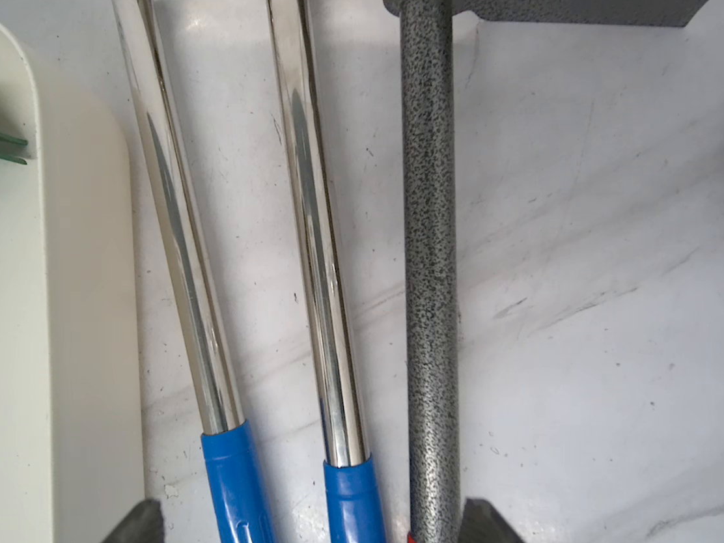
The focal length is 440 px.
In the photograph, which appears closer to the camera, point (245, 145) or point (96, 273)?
point (96, 273)

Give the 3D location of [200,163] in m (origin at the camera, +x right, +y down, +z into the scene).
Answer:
(-0.095, -0.058, 0.246)

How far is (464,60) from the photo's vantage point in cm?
22.8

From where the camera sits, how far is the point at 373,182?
232 mm

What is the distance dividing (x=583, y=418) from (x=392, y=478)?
9.4 cm

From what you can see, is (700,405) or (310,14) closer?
(700,405)

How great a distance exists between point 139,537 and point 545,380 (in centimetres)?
18.9

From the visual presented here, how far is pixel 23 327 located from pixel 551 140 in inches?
12.52

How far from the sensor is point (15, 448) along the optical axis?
0.251 meters

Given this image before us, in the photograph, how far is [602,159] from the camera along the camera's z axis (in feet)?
0.714

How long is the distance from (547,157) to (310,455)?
183mm

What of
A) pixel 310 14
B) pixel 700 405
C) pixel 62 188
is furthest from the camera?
pixel 310 14

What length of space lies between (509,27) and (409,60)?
0.214 ft

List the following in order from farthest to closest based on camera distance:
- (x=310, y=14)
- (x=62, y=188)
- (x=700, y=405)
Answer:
(x=310, y=14), (x=700, y=405), (x=62, y=188)

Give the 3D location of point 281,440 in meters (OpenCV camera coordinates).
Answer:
(-0.045, 0.085, 0.233)

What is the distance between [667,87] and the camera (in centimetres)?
21.6

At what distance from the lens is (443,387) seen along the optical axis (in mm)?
198

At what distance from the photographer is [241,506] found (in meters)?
0.213

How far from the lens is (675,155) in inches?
8.43

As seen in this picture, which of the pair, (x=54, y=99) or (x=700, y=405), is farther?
(x=700, y=405)

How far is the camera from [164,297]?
246 mm

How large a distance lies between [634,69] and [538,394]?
0.147 m

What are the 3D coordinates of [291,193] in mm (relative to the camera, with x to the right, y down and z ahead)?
(-40, -40, 238)
